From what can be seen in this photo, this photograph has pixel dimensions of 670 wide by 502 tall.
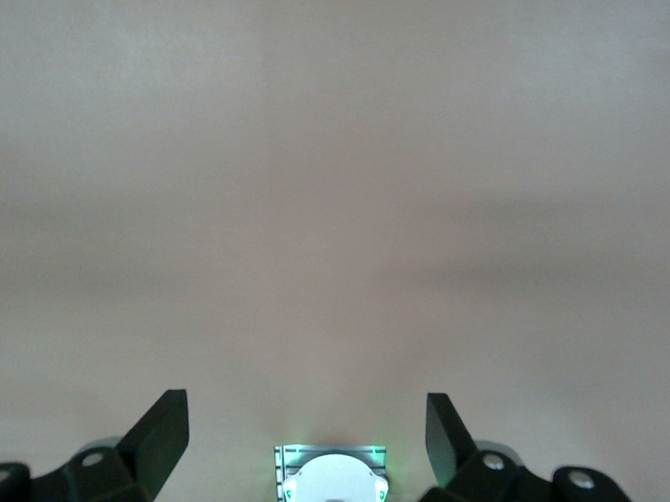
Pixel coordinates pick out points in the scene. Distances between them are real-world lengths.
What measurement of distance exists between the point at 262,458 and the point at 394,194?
52.0cm

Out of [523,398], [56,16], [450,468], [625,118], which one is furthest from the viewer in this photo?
[523,398]

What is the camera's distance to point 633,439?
69.6cm

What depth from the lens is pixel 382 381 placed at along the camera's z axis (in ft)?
2.162

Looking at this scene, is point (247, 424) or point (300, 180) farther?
point (247, 424)

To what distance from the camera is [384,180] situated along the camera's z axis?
54.9 cm

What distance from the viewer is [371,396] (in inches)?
26.37

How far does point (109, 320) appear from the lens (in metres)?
0.625

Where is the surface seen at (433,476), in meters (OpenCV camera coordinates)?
(0.174, 0.405, 0.727)

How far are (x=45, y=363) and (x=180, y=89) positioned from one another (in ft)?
1.625

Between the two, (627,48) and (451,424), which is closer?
(451,424)

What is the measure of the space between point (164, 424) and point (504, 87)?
0.534 metres

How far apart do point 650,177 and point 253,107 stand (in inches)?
21.28

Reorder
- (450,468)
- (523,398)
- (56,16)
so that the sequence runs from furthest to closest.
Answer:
(523,398) > (56,16) > (450,468)

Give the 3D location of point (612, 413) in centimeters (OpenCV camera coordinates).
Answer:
(46.5, 27.2, 67.7)

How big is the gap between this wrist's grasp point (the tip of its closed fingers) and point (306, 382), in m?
0.521

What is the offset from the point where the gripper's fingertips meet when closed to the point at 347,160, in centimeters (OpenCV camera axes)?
(2.3, -18.3, 37.7)

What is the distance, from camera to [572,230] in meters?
0.571

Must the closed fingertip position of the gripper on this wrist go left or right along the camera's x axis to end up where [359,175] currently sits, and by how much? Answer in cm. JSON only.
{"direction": "right", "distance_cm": 4.0}

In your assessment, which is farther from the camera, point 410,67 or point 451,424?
point 410,67

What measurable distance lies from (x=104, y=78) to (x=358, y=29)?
1.069ft

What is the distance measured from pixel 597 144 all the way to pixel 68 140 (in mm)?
702

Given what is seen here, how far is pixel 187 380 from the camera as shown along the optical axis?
661 millimetres

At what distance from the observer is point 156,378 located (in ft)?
2.163

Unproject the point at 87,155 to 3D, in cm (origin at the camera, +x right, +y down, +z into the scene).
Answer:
(-33.7, -13.1, 54.1)

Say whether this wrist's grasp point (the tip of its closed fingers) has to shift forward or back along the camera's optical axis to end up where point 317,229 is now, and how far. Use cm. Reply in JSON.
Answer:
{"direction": "forward", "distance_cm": 41.0}

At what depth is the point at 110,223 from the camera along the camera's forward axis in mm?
572
